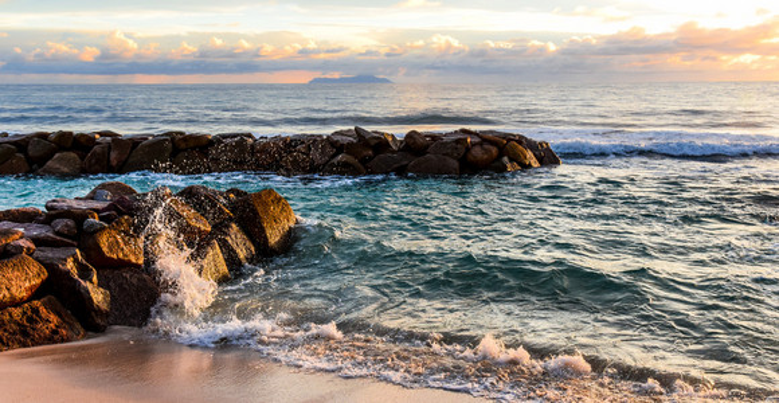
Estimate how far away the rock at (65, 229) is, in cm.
606.2
